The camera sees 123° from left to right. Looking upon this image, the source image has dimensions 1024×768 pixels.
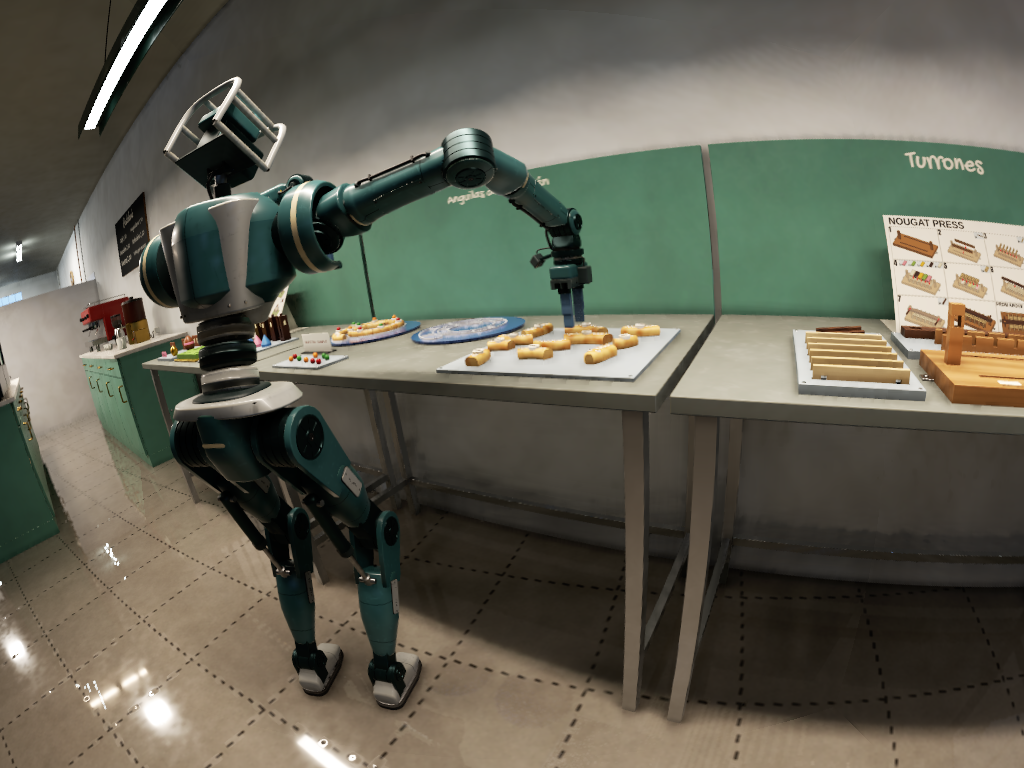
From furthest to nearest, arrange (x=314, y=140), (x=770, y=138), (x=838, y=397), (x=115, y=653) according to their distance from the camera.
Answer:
(x=314, y=140)
(x=115, y=653)
(x=770, y=138)
(x=838, y=397)

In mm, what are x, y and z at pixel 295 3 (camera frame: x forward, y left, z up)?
(1614, 1041, 1830)

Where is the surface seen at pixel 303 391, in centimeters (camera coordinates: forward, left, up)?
(238.3, 111.2, -4.0)

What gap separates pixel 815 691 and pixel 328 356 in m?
1.57

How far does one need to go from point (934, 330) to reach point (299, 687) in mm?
1840

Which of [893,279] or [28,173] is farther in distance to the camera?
[28,173]

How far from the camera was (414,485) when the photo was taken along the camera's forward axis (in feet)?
6.67

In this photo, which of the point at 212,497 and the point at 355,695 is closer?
the point at 355,695

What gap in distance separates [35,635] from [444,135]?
2.69 m

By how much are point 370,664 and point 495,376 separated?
850mm

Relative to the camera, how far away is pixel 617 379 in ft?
2.49

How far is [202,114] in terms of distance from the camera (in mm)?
2252

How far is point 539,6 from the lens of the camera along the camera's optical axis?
3.779ft

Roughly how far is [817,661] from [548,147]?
1.67 meters

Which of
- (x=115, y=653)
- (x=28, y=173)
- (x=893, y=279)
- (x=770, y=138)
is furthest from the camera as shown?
(x=28, y=173)

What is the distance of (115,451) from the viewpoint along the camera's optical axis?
3.32 m

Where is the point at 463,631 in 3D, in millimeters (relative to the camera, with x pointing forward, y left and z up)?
(1341, 150, -768)

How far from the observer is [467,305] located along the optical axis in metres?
1.62

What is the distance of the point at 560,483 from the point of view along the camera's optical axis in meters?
1.68

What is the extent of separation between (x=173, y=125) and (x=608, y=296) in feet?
11.13

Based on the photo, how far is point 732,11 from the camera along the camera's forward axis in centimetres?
90.0

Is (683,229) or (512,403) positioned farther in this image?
(512,403)

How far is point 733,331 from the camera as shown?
1.00 meters
